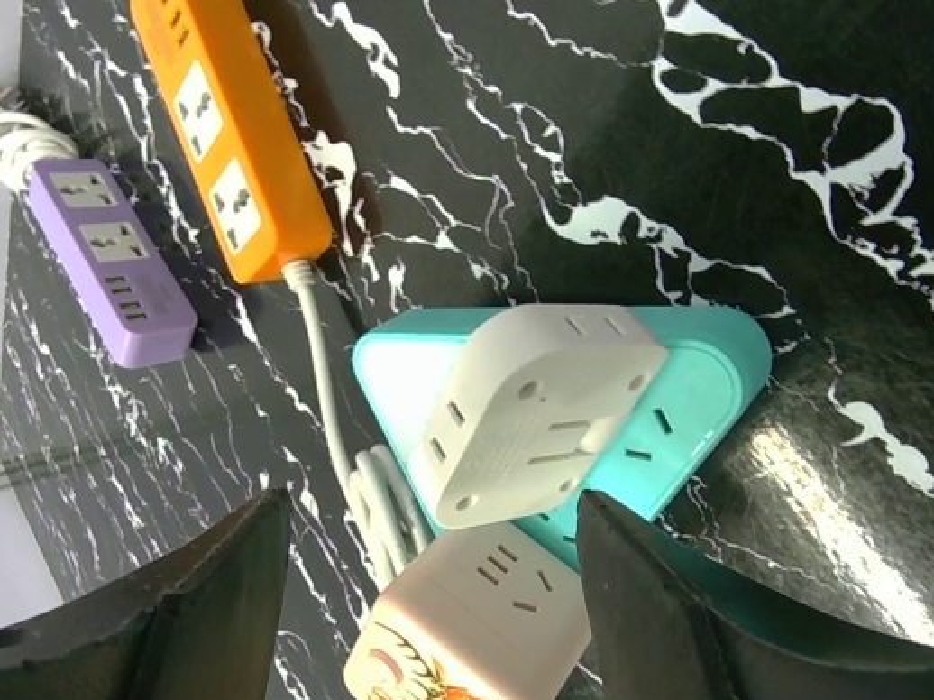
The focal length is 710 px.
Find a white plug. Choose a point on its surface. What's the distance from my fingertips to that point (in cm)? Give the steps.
Where the fingertips would meet: at (431, 504), depth ≈ 14.9 cm
White plug: at (547, 381), depth ≈ 16.1 cm
Forward = object depth - fingertip depth = 16.1 - 14.9 = 1.2 cm
Right of the fingertips ≈ 2.6 cm
Down from the fingertips ≈ -2.6 cm
Total distance = sqrt(forward^2 + right^2 + down^2) = sqrt(1.2^2 + 2.6^2 + (-2.6)^2) = 3.9 cm
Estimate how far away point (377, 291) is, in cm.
31.8
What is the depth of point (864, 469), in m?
0.19
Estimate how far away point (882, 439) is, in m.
0.19
